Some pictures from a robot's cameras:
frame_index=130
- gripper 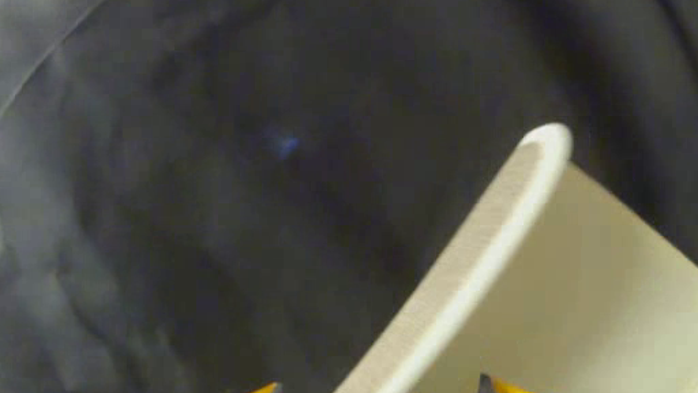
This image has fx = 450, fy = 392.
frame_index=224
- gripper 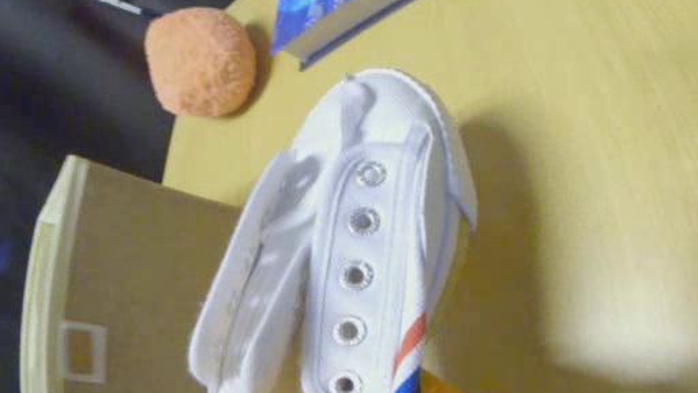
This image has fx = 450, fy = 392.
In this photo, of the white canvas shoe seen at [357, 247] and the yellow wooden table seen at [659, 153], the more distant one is the yellow wooden table.
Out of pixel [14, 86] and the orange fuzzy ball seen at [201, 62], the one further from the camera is pixel [14, 86].
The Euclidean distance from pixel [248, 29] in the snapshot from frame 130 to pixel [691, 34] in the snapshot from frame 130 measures 58 centimeters.
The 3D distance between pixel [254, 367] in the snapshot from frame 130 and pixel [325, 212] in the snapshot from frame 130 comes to 18 centimeters.
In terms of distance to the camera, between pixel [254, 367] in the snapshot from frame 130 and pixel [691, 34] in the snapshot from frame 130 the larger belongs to pixel [691, 34] in the snapshot from frame 130.
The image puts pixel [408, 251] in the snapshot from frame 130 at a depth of 41 centimeters.
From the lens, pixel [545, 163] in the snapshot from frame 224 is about 22 centimeters away.
